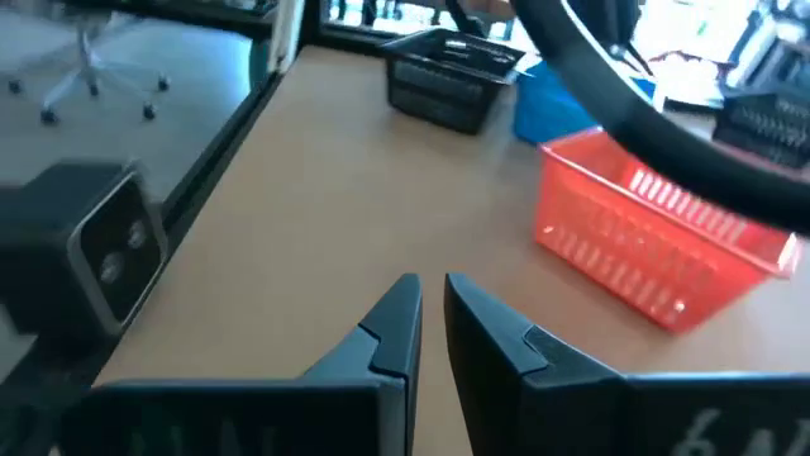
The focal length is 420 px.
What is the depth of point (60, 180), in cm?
12.7
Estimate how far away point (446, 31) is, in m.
0.443
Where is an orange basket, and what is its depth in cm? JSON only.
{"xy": [673, 252], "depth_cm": 18.2}
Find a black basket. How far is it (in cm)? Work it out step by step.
Pixel: (448, 69)
Endpoints: (386, 59), (498, 93)
Size in the image = √((498 − 386)² + (93 − 59)²) = 117 px
True size ≈ 9.7 cm
Depth = focal length × true size ÷ size in the image = 420 × 9.7 ÷ 117 = 34.8 cm
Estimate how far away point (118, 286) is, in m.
0.135
